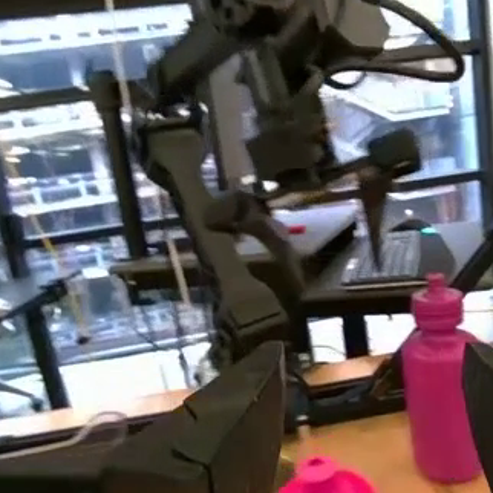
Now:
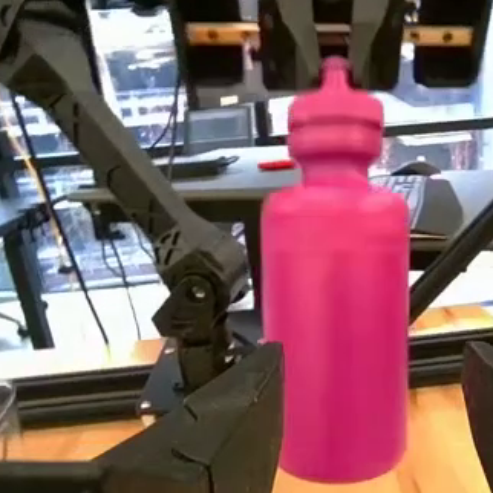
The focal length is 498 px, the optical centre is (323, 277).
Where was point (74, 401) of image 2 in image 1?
hidden
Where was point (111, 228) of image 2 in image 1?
[140, 295]
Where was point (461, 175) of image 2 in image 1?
[450, 227]
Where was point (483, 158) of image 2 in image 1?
[468, 208]
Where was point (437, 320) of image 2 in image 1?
hidden
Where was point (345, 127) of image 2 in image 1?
moved
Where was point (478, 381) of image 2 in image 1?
on the gripper
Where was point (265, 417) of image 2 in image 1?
on the gripper
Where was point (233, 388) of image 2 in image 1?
on the gripper
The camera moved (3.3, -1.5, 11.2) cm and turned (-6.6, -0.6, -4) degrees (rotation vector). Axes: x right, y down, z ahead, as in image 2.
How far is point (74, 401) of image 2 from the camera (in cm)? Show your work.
Match in image 1: hidden, so can't triangulate
Depth by eye ≈ 47.7 cm
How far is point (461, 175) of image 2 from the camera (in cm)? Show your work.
Match in image 1: (450, 227)
Lens distortion: small
Corrected for the turn = (450, 227) rotated by (6.6, 0.6, 4) degrees = (463, 177)
Shift in x = 463 - 461 = 2 px, too small to triangulate
Depth by eye ≈ 109.9 cm
